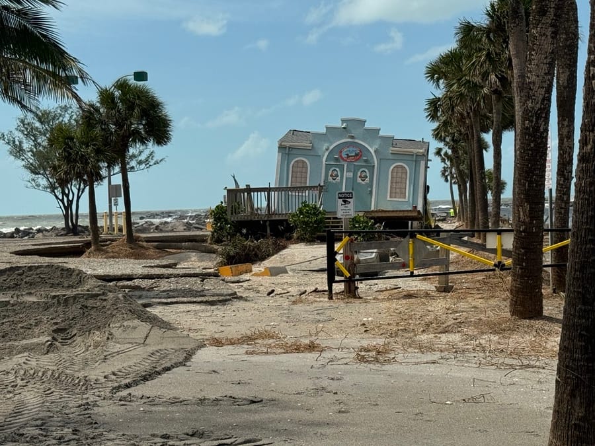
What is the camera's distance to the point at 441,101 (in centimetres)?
3127

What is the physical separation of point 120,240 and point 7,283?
73.3 ft

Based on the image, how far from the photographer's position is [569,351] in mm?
4195

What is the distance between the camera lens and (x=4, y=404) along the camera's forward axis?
241 inches

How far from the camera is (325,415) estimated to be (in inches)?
227

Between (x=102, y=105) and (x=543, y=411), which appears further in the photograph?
(x=102, y=105)

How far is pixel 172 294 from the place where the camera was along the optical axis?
14336 millimetres

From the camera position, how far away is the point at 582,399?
4.14 metres

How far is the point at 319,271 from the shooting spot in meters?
20.1

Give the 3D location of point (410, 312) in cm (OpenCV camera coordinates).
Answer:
(181, 144, 1151)

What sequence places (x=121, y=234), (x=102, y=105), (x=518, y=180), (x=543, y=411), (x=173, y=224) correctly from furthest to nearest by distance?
1. (x=173, y=224)
2. (x=121, y=234)
3. (x=102, y=105)
4. (x=518, y=180)
5. (x=543, y=411)

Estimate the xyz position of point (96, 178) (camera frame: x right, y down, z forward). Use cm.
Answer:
(-826, -182, 2936)

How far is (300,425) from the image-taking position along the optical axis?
5.51 meters

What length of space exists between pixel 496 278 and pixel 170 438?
35.4 ft

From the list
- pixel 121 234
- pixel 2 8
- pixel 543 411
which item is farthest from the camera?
pixel 121 234

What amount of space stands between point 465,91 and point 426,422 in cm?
2213

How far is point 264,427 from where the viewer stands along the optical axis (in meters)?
5.41

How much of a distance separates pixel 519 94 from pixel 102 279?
36.5ft

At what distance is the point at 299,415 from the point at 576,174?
2956mm

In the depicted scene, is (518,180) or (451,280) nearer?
(518,180)

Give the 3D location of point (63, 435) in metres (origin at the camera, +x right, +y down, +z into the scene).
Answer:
(-1.69, 1.53, 5.16)

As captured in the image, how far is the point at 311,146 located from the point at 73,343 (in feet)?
81.5

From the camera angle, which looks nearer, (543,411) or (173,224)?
(543,411)
